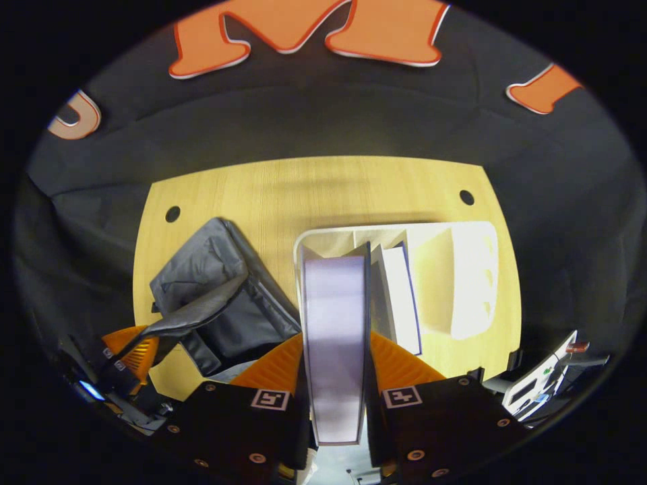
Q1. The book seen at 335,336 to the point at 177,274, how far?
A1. roughly 47.1cm

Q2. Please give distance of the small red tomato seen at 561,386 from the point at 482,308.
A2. not in the image

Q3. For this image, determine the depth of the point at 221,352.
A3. roughly 37.9cm

